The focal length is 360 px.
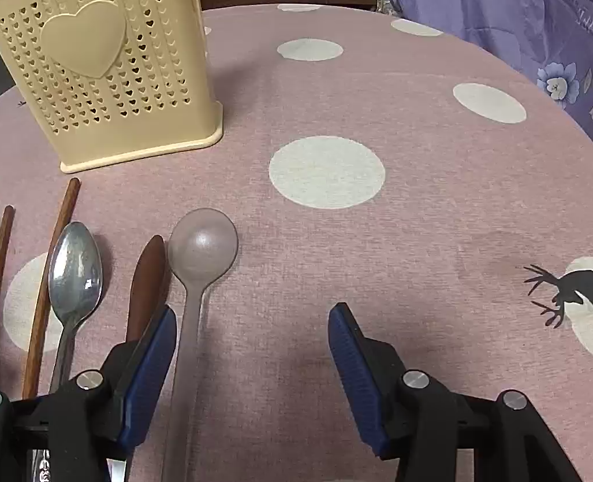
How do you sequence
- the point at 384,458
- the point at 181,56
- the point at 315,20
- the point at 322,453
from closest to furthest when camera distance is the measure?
the point at 384,458 → the point at 322,453 → the point at 181,56 → the point at 315,20

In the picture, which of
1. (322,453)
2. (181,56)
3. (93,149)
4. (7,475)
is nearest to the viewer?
(7,475)

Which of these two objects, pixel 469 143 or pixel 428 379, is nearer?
pixel 428 379

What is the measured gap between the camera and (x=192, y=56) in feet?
0.610

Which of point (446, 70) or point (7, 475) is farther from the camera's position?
point (446, 70)

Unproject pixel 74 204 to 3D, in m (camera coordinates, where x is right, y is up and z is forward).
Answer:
(-0.149, 0.024, 0.205)

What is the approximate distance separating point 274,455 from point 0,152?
37.7cm

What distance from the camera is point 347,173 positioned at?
0.697ft

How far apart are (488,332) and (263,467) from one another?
4.40 inches

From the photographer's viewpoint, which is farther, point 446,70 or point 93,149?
point 446,70

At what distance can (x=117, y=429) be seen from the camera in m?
0.063

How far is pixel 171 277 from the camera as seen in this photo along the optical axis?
169 millimetres

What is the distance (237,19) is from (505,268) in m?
0.467

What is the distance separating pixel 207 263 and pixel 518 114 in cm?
28.4

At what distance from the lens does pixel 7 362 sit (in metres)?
0.134

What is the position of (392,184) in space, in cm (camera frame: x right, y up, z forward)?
(5.8, 3.3, 20.5)

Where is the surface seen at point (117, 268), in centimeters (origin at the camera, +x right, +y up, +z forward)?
(-9.5, -1.6, 17.3)

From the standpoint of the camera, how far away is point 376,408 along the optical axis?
0.247ft

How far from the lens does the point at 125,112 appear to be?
0.207m

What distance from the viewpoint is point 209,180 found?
21.5 cm

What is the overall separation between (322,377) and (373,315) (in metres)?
0.036

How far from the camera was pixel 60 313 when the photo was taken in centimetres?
14.9

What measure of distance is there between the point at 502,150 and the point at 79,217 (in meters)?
0.298
